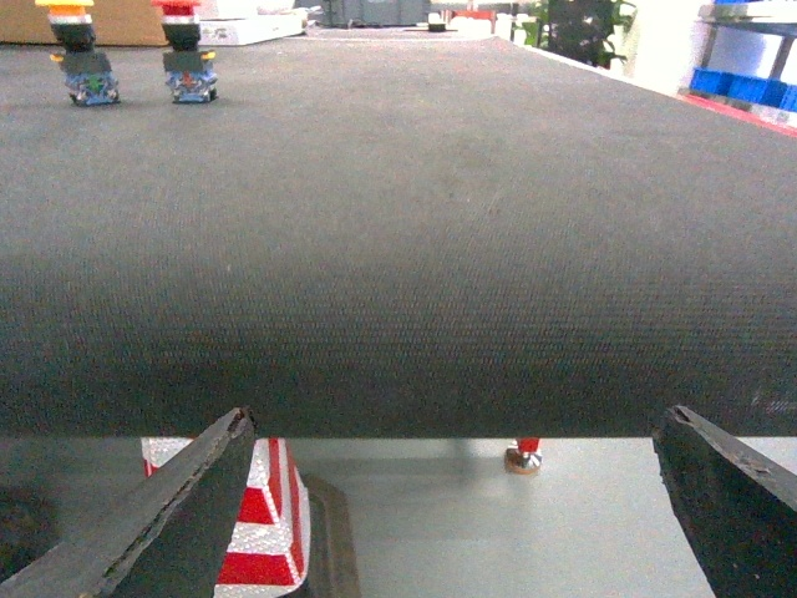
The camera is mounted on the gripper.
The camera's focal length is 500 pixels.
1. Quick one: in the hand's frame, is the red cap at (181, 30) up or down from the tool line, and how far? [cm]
Move 6.5 centimeters up.
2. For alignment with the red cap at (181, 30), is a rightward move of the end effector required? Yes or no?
No
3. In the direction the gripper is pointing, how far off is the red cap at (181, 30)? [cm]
Something like 35.0 centimeters.
